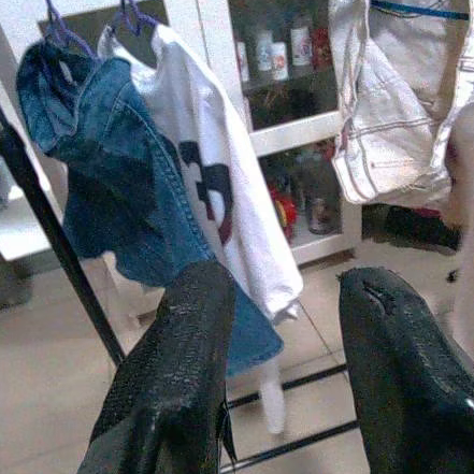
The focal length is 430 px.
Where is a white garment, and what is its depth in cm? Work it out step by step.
Position in the image: (192, 113)
Endpoints: (157, 64), (296, 305)
Span in the image = √((296 − 157)² + (305 − 64)²) = 278 px
True span ≈ 30.0 cm
Depth = focal length × true span / span in the image = 430 × 30.0 / 278 = 46.4 cm
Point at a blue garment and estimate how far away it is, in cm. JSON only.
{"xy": [88, 120], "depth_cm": 40.6}
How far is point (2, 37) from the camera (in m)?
0.791
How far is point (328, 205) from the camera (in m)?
1.299
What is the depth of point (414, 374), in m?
0.063
